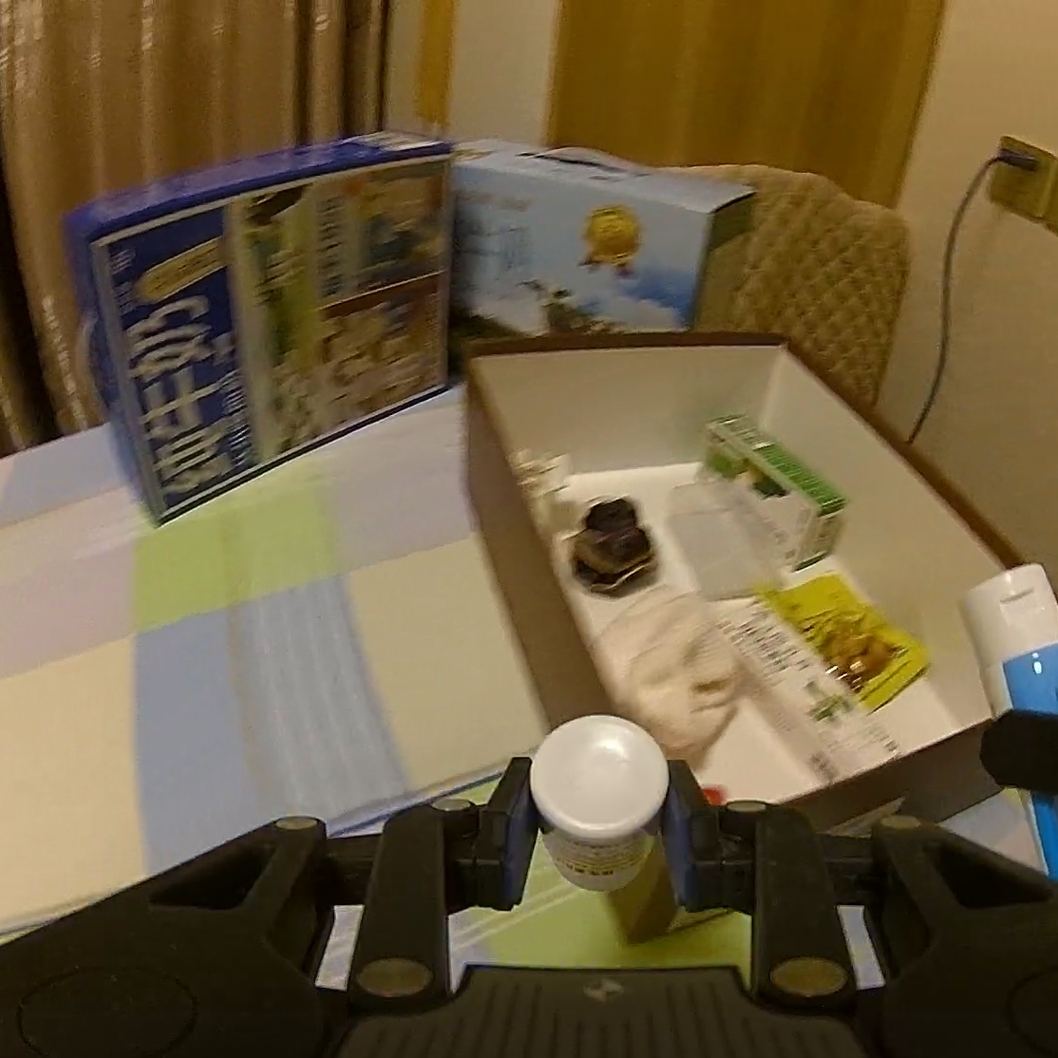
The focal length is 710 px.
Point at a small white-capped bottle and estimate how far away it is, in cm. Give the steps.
Position in the image: (599, 788)
Edges: (532, 793), (659, 813)
Span in the image = √((659 - 532)² + (813 - 793)²) = 129 px
Physical span ≈ 2.4 cm
Distance from the camera = focal length × physical span / span in the image = 710 × 2.4 / 129 = 13.2 cm
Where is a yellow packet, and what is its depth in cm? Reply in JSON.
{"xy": [847, 647], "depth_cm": 41.4}
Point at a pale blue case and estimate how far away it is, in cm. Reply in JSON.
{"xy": [582, 247], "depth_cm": 49.7}
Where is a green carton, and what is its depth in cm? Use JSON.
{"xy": [777, 481], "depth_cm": 46.9}
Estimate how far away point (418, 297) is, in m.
0.513
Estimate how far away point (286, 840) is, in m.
0.086
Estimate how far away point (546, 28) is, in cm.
50.6
